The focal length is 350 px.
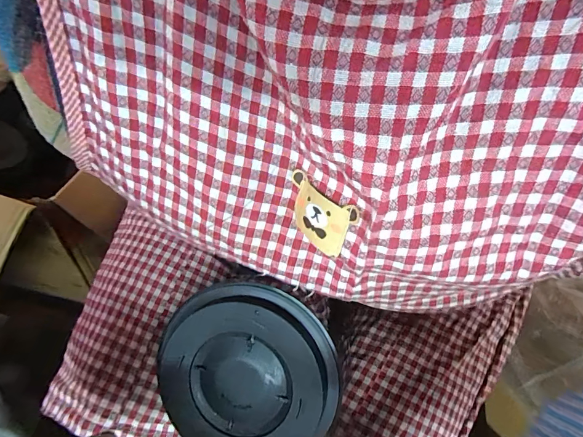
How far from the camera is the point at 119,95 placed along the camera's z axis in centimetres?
18.8

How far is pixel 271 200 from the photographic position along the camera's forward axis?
20.1 centimetres

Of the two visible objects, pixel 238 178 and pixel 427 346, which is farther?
pixel 427 346

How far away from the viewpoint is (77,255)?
52.5 centimetres

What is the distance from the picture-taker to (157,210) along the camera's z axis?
223 mm

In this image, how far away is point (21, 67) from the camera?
0.191m

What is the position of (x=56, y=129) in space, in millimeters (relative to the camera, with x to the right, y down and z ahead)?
(-142, -54, 226)

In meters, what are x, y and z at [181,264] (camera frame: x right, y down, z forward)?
(-0.097, 0.042, 0.322)

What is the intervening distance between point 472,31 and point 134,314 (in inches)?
11.96

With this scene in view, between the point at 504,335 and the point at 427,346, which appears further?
the point at 504,335

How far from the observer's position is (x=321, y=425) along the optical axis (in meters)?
0.213

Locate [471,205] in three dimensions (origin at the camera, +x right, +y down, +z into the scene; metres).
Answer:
(0.083, -0.006, 0.156)

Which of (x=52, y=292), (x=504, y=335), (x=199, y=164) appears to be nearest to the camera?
(x=199, y=164)

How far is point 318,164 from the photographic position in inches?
6.94

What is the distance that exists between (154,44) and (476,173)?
0.163 meters

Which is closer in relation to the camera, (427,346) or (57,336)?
(427,346)

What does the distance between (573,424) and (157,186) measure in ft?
0.849

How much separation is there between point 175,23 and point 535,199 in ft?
0.595

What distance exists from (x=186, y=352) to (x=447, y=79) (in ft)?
0.710

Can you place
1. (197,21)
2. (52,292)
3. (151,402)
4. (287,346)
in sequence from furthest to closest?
(52,292)
(151,402)
(287,346)
(197,21)

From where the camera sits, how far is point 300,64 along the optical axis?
0.442 ft

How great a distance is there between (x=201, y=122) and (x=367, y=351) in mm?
235

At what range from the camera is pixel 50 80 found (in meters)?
0.202
